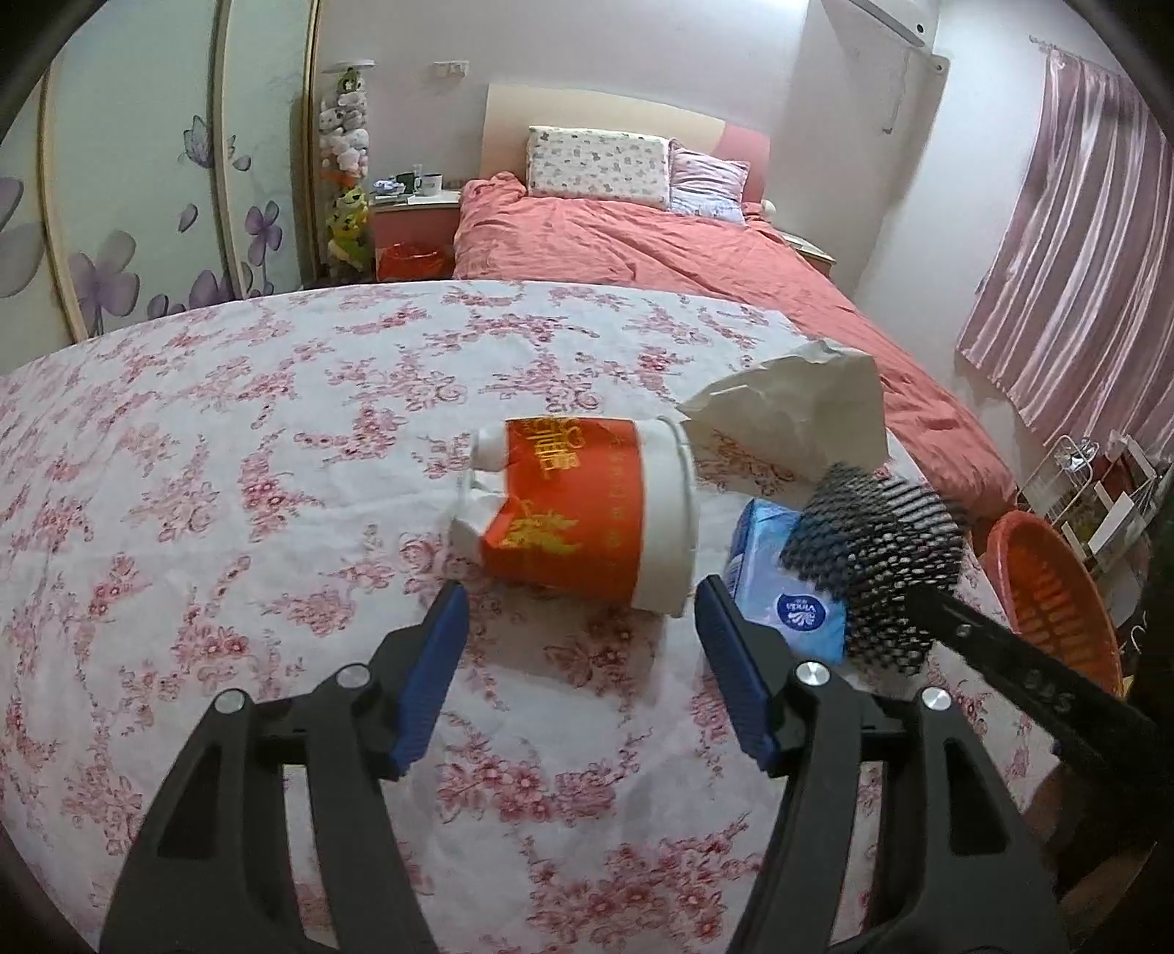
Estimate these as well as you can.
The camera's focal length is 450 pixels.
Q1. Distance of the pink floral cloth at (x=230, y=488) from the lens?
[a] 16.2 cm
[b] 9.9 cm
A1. a

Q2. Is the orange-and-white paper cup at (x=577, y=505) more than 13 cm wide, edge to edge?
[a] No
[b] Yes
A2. a

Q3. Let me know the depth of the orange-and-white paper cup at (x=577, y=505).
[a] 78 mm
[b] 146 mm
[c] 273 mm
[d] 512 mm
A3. b

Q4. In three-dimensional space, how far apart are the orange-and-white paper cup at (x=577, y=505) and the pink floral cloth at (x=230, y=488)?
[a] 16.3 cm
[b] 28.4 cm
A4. a

